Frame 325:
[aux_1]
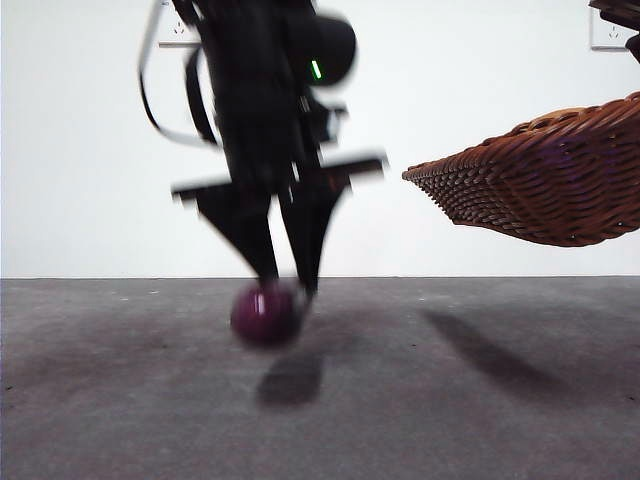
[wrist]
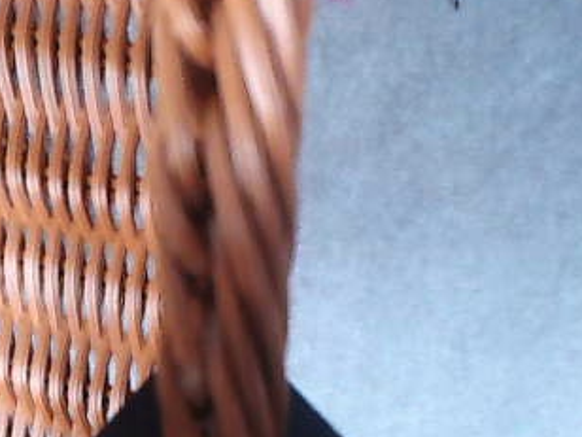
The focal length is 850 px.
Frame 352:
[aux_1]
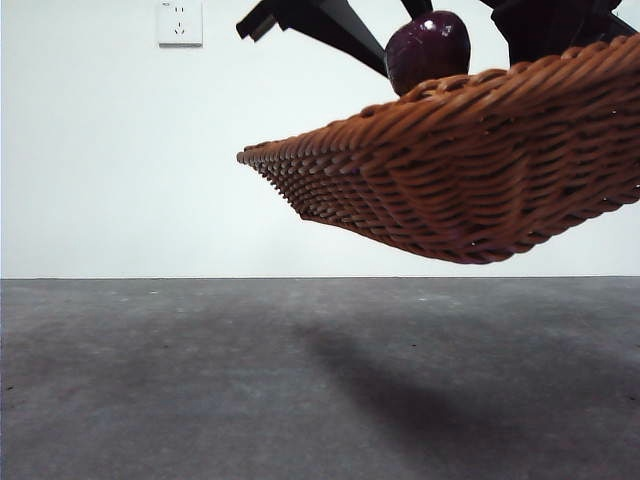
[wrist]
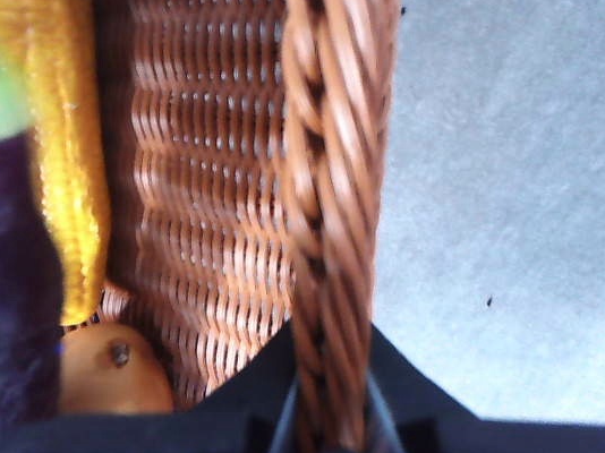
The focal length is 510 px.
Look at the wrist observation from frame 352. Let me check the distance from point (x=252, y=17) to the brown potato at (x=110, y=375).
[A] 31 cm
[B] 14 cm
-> [B] 14 cm
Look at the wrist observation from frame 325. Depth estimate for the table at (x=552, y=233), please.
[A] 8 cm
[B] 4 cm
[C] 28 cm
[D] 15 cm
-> [C] 28 cm
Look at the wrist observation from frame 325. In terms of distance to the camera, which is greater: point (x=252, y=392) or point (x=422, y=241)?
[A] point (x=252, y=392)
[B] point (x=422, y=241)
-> [B] point (x=422, y=241)
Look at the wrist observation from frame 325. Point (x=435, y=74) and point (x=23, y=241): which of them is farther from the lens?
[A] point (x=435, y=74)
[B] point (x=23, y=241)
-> [A] point (x=435, y=74)
